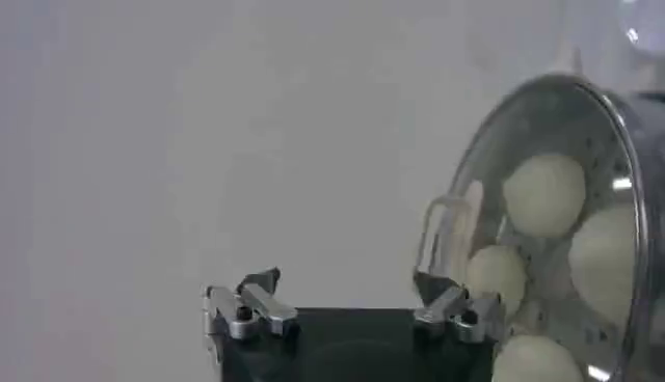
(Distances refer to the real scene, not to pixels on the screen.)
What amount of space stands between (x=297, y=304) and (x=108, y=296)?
320 mm

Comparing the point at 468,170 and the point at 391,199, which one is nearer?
the point at 468,170

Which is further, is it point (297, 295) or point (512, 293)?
point (297, 295)

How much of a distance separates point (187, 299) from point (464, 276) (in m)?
0.45

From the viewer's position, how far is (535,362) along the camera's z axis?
25.4cm

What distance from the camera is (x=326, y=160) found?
0.60 m

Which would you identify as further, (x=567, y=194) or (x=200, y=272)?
(x=200, y=272)

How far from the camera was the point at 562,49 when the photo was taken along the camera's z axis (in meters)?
0.62

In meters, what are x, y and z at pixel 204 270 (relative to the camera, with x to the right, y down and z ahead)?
(-0.216, 0.135, 0.586)

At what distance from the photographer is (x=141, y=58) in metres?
0.60

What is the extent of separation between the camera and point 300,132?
603mm

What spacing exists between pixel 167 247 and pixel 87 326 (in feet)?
0.60

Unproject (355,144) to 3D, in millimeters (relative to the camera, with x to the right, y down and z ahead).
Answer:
(45, -82, 604)

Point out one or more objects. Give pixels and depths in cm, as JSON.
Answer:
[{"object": "cover", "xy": [582, 208], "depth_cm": 28.5}]

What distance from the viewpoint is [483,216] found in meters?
0.38

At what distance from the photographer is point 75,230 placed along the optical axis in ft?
1.91

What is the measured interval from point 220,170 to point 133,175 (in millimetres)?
150

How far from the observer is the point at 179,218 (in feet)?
1.93
